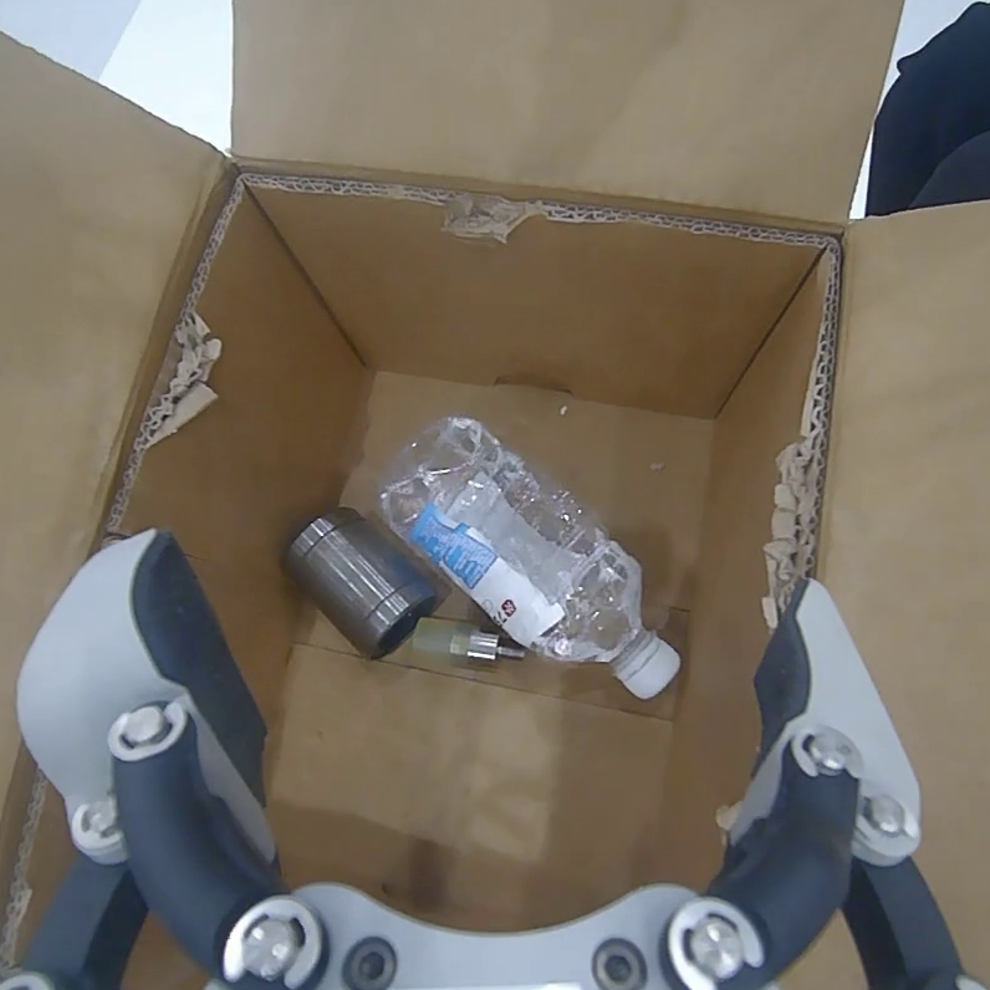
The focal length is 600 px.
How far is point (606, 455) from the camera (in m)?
0.35
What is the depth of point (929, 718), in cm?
14.9
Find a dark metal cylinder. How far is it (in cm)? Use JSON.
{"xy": [363, 593], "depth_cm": 30.5}
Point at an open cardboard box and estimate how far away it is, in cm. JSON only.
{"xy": [551, 57], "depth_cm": 19.3}
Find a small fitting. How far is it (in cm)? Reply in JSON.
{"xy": [468, 644], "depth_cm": 32.6}
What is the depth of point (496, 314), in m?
0.29
